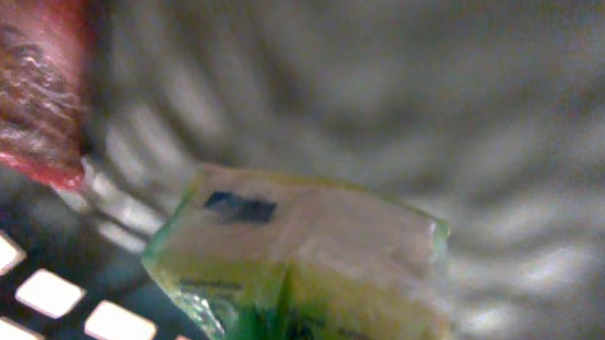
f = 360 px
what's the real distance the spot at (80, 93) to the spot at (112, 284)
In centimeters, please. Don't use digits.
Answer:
Eight centimetres
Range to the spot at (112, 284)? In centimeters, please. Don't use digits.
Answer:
Sixteen centimetres
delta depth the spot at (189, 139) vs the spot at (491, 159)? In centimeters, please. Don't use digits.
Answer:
Two centimetres
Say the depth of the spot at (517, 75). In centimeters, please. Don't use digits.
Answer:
Nine centimetres
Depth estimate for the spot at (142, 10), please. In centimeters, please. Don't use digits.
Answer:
Eleven centimetres
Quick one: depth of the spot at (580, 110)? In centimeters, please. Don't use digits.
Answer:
Nine centimetres
